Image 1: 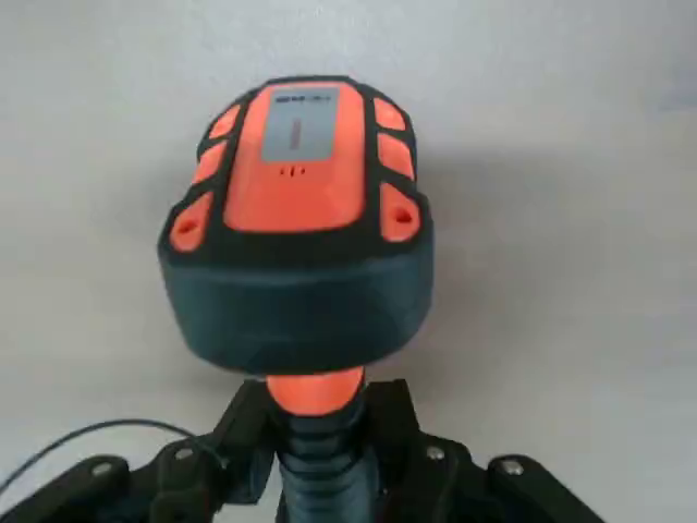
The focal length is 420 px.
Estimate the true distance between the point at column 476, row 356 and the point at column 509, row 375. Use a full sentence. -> Measured point to point, the point at column 476, row 356 and the point at column 509, row 375 are 2.0 centimetres apart.
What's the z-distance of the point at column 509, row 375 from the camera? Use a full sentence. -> The z-distance from the camera to the point at column 509, row 375 is 20.7 centimetres.
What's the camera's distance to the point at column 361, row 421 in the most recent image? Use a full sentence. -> As far as I can tell, the point at column 361, row 421 in the most recent image is 12.1 centimetres from the camera.
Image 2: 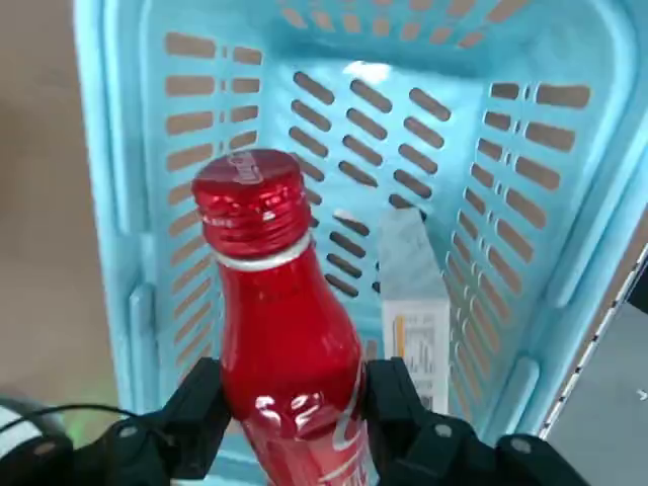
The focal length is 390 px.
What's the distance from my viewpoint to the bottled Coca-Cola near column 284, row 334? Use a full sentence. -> The range from the camera to the bottled Coca-Cola near column 284, row 334 is 10.5 centimetres.
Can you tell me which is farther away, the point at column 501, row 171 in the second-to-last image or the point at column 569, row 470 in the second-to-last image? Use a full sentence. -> Of the point at column 501, row 171 in the second-to-last image and the point at column 569, row 470 in the second-to-last image, the one sitting further away is the point at column 569, row 470 in the second-to-last image.
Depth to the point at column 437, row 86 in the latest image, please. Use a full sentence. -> The distance from the camera to the point at column 437, row 86 in the latest image is 30.4 centimetres.
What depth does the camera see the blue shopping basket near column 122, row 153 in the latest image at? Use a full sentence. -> The image puts the blue shopping basket near column 122, row 153 in the latest image at a depth of 17.5 centimetres.
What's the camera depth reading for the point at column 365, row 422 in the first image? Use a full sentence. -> The point at column 365, row 422 in the first image sits 12.2 centimetres from the camera.
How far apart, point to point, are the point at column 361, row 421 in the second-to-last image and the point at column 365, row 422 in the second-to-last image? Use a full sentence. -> The point at column 361, row 421 in the second-to-last image and the point at column 365, row 422 in the second-to-last image are 0.2 centimetres apart.
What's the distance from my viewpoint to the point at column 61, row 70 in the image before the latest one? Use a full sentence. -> The estimated depth of the point at column 61, row 70 in the image before the latest one from the camera is 15.8 centimetres.
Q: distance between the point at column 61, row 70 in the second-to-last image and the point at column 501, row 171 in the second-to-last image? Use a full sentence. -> The distance from the point at column 61, row 70 in the second-to-last image to the point at column 501, row 171 in the second-to-last image is 17.5 centimetres.
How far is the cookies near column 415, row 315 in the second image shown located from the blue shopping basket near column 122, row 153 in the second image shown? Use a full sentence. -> The distance separating the cookies near column 415, row 315 in the second image shown and the blue shopping basket near column 122, row 153 in the second image shown is roughly 16.2 centimetres.
